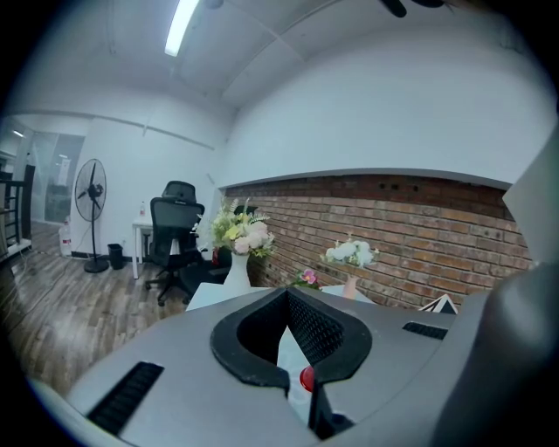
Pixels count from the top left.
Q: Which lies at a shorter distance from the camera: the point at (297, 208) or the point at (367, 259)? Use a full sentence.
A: Of the point at (297, 208) and the point at (367, 259), the camera is closer to the point at (367, 259).
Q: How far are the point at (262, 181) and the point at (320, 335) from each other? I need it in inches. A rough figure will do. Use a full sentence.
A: A straight line from the point at (262, 181) to the point at (320, 335) would be 54 inches long.
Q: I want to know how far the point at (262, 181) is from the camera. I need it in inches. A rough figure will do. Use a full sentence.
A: The point at (262, 181) is at a depth of 52 inches.
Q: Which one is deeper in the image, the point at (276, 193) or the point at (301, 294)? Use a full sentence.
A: Looking at the point at (301, 294) and the point at (276, 193), the one further back is the point at (276, 193).
